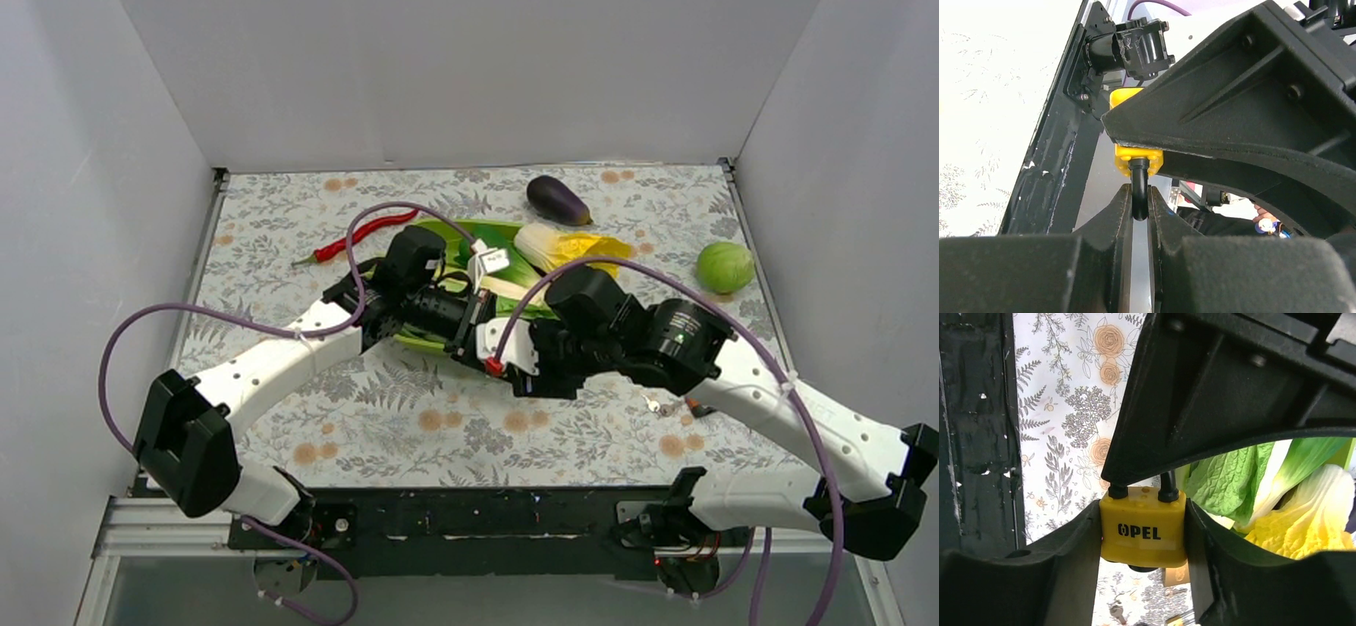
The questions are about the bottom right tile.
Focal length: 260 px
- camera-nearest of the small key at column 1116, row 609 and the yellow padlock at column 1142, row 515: yellow padlock
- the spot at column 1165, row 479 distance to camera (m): 0.125
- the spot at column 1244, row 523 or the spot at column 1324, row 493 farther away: spot at column 1324, row 493
